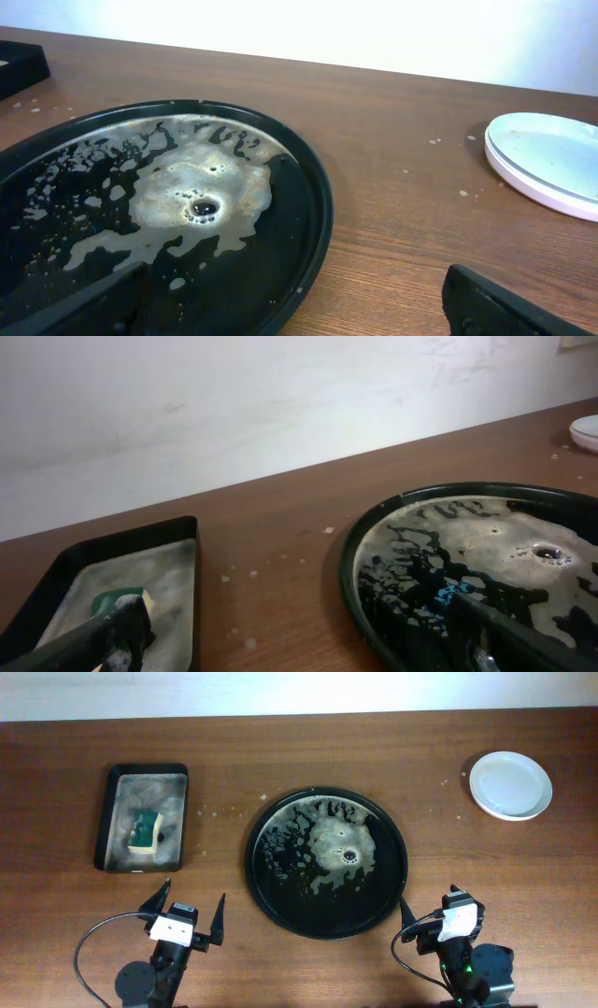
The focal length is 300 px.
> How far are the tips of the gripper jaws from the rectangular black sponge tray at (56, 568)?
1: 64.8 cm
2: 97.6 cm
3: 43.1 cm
3: 43.1 cm
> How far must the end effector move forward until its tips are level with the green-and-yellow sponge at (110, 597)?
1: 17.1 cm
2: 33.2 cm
1: 17.1 cm
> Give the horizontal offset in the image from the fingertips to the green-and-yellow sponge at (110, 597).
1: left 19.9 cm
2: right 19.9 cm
1: left 19.9 cm
